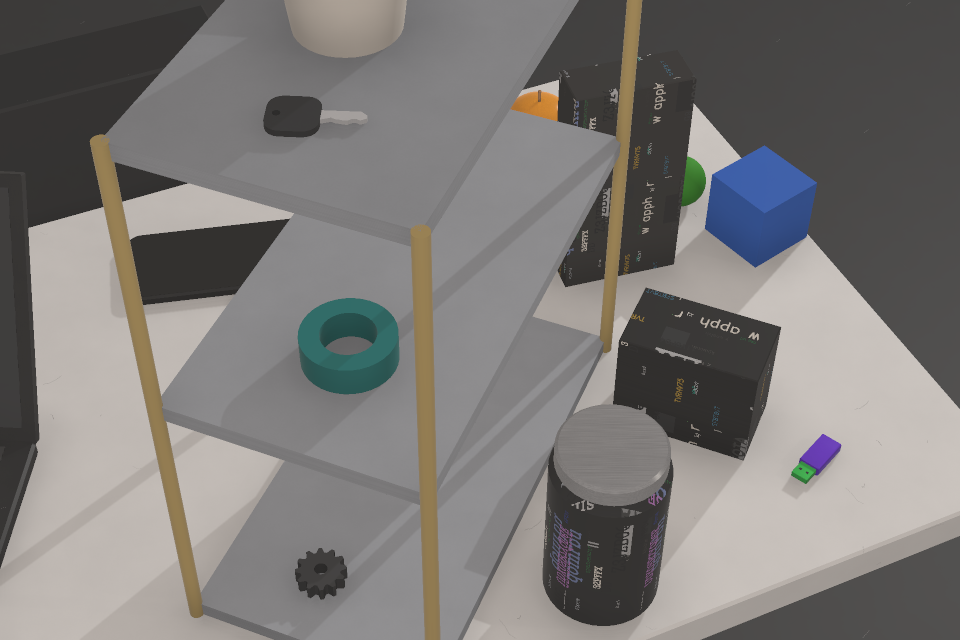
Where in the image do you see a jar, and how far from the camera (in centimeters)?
[606, 514], 94.1 centimeters

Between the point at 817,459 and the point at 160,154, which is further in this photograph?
the point at 817,459

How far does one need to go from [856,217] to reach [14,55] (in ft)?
4.310

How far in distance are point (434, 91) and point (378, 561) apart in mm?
371

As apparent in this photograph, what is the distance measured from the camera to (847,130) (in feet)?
8.972

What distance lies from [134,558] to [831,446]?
468 millimetres

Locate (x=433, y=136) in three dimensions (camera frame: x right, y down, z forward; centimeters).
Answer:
(-2.2, -8.5, 76.4)

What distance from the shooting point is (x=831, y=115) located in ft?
9.063

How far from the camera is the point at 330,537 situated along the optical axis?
1059mm

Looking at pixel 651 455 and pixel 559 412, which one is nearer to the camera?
pixel 651 455

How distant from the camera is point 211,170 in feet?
2.448

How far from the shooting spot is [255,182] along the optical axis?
74.1 cm

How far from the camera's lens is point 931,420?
3.756 ft

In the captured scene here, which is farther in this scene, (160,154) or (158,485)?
(158,485)

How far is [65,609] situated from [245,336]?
23.8cm

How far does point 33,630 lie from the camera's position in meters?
1.022

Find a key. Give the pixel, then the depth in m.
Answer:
(303, 116), 0.768 m

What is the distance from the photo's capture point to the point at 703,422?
3.636 feet

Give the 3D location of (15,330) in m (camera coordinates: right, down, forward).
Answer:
(-0.306, 0.007, 1.088)
